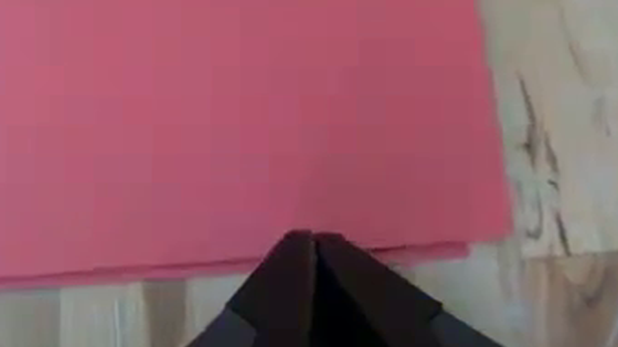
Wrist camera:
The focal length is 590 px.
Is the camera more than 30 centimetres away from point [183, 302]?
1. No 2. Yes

1

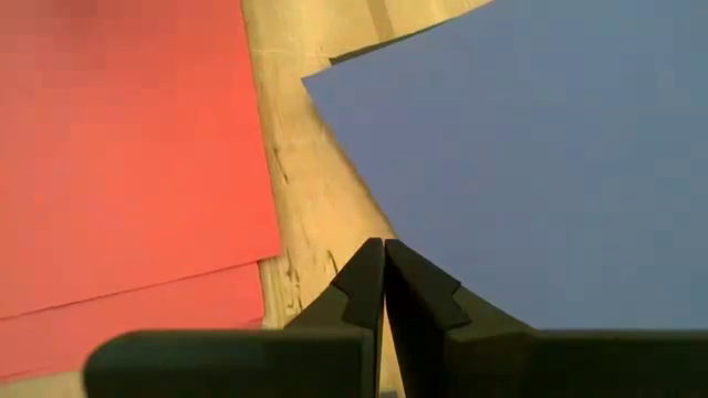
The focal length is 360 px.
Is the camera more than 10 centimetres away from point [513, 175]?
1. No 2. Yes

2

